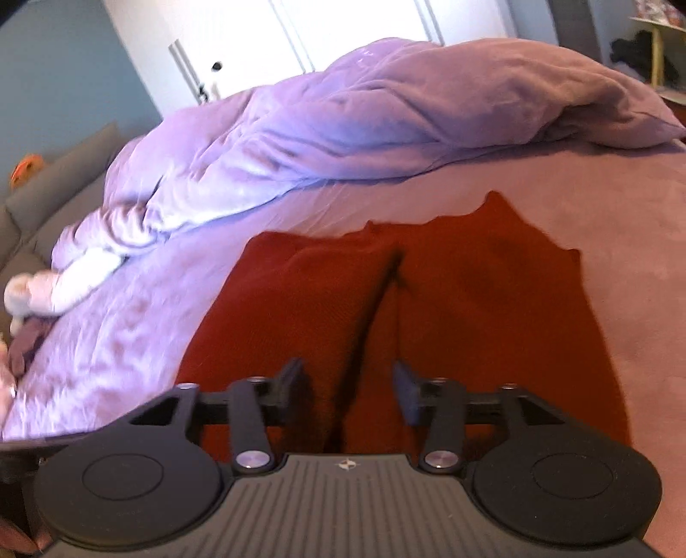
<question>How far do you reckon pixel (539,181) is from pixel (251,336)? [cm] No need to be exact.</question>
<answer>31 cm</answer>
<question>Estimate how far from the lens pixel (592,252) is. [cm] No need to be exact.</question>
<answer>19 cm</answer>
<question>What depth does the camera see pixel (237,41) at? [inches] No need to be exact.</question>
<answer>60 in</answer>
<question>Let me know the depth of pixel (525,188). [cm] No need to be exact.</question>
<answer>28 cm</answer>
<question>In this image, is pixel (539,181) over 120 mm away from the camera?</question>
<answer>Yes</answer>
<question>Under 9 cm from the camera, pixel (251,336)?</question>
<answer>No</answer>
